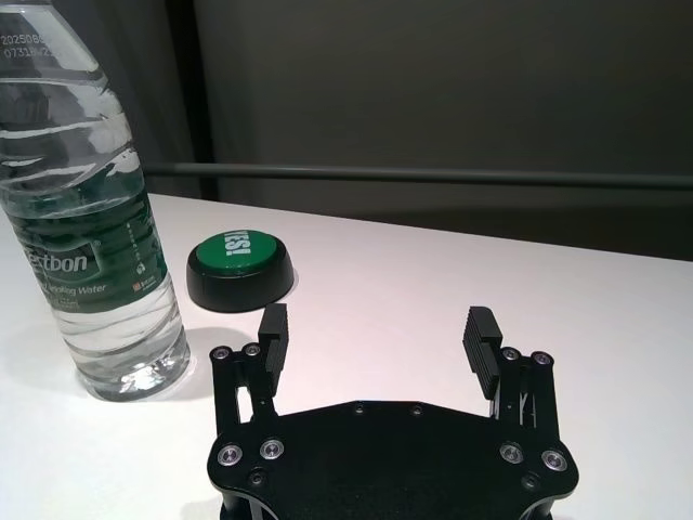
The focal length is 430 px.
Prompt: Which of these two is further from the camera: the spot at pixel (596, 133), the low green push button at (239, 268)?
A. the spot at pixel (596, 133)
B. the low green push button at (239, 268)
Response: A

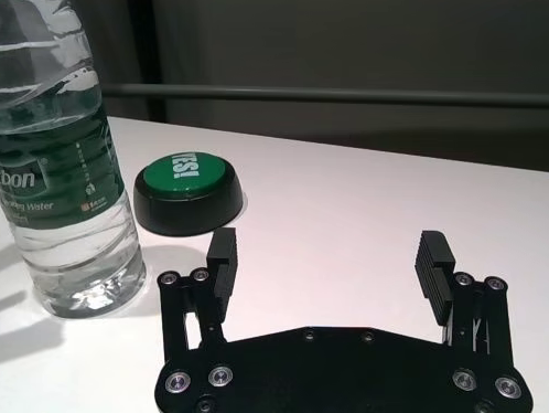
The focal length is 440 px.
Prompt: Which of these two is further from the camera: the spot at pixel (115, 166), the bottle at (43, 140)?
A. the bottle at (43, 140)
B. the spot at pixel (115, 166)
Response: B

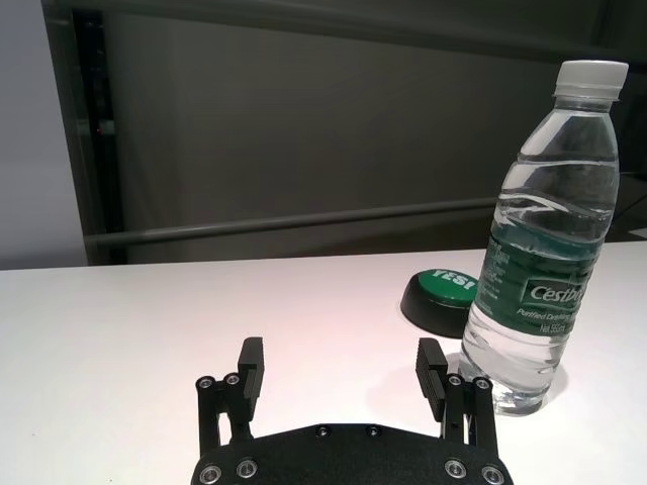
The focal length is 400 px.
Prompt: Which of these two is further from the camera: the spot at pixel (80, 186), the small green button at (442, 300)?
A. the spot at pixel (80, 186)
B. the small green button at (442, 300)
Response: A

